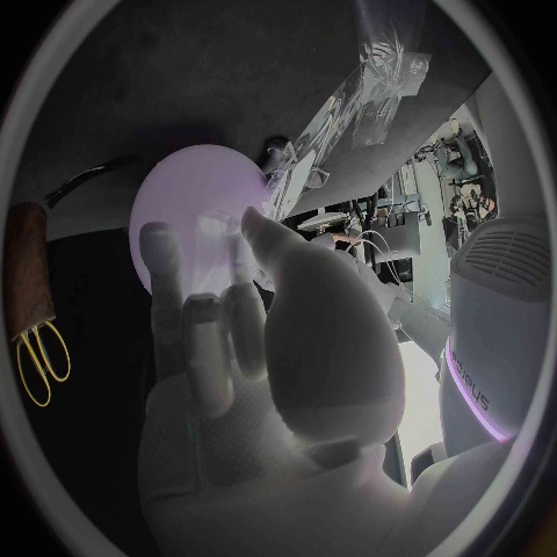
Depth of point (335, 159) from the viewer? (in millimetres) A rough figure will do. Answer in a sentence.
Point (335, 159) sits about 257 millimetres away.

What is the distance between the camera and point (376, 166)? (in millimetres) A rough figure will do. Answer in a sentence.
Its depth is about 292 millimetres.

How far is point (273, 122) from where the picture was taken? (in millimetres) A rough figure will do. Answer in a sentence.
It's roughly 146 millimetres from the lens.

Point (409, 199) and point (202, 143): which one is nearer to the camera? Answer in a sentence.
Point (202, 143) is in front.

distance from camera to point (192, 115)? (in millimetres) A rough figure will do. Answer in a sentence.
I'd say 104 millimetres.

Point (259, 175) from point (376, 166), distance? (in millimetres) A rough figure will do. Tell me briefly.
Looks like 331 millimetres.

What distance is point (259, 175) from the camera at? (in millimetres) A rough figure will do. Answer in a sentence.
The camera is 136 millimetres from point (259, 175).

